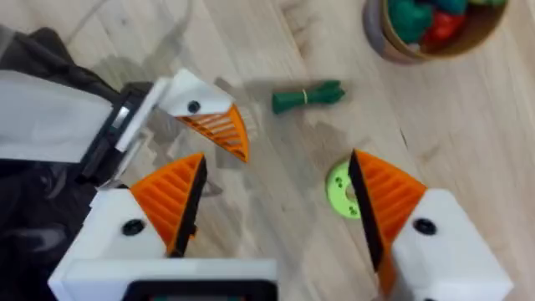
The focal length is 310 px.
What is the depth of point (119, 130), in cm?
24.8
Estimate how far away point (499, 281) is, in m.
0.099
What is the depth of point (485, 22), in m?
0.357
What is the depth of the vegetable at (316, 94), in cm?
42.6
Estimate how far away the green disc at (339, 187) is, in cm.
46.2
